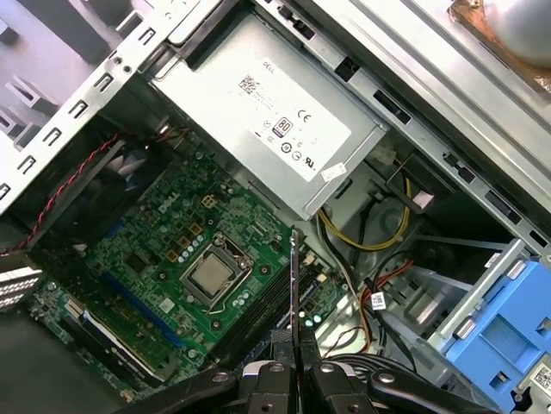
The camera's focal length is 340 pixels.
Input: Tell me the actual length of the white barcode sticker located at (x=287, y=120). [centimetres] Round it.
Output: Looks like 8cm.
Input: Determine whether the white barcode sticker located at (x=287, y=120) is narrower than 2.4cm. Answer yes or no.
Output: No
